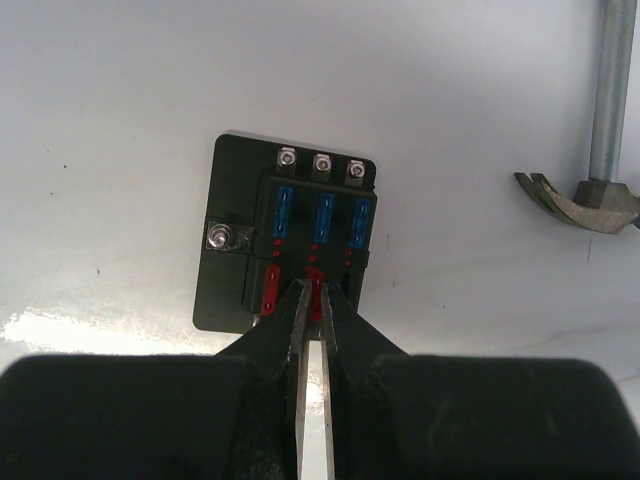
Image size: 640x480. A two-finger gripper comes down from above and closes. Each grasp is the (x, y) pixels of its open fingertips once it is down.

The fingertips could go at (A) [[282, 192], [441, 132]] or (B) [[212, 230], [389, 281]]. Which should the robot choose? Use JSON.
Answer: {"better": "B", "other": "finger_hits_object"}

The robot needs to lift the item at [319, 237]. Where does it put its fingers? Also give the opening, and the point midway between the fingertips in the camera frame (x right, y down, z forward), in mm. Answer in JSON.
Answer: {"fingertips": [[307, 301], [363, 130]], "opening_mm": 79, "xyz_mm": [5, -11, 172]}

